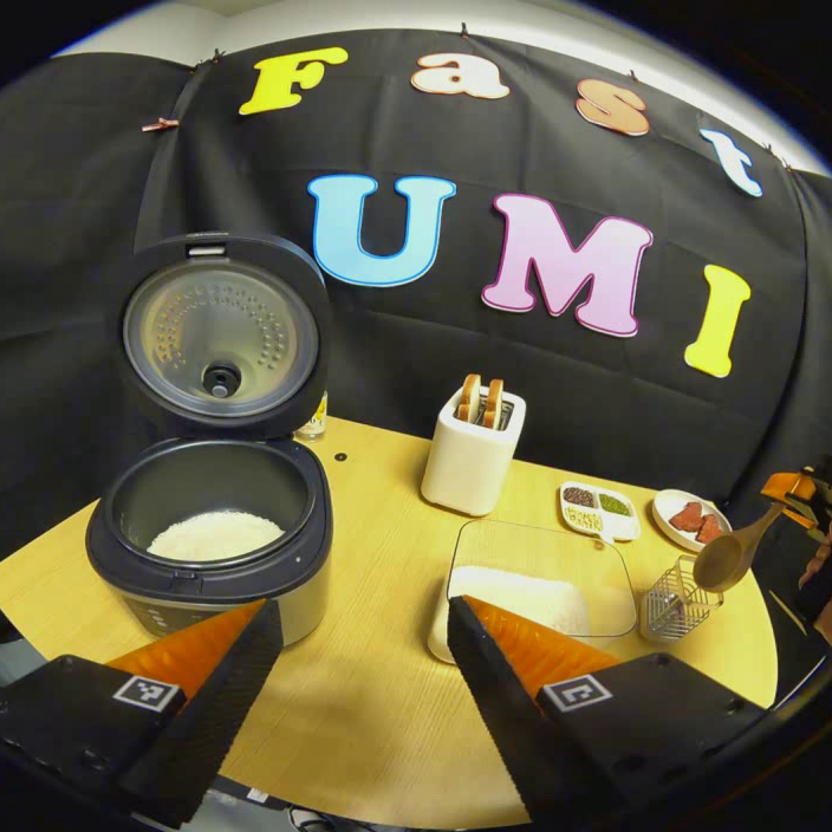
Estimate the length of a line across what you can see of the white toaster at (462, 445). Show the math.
Real span ≈ 12.1 cm
Endpoints: (432, 435), (511, 461)
Apparent span = √((511 − 432)² + (461 − 435)²) = 83 px
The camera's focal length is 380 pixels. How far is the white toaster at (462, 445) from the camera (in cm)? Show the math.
Depth = focal length × real span / apparent span = 380 × 12.1 / 83 = 55.4 cm
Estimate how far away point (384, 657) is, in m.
0.319
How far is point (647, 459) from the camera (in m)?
0.697
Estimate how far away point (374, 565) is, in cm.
44.9
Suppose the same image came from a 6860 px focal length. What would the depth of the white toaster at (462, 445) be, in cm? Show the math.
Depth = focal length × real span / apparent span = 6860 × 12.1 / 83 = 1000.1 cm
